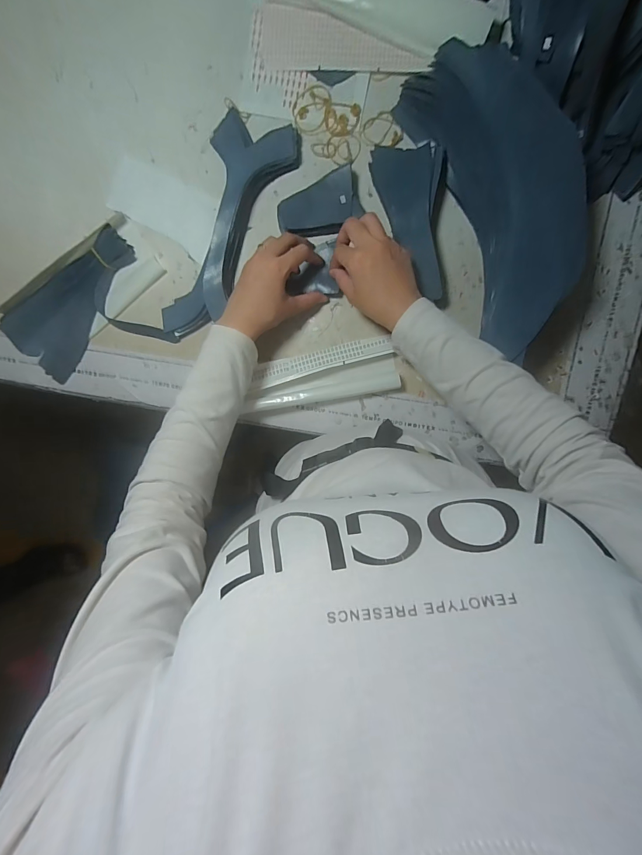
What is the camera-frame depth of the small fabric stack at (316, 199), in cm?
43.7
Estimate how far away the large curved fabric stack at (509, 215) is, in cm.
38.9
